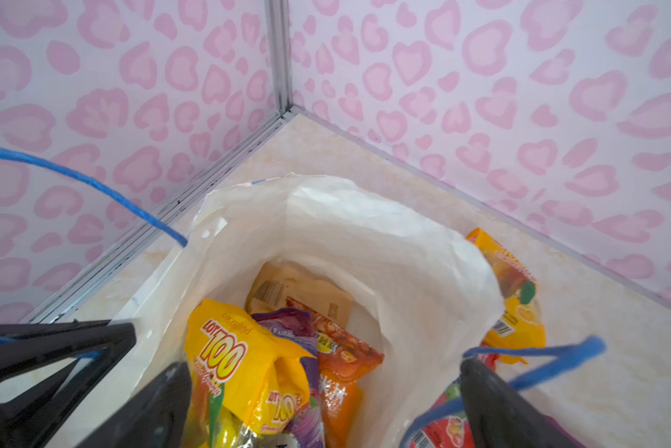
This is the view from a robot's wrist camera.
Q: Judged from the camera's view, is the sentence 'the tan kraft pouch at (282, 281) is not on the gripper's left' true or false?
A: false
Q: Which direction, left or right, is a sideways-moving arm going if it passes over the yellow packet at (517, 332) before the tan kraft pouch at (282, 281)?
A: left
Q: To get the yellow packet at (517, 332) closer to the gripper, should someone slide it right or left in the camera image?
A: left
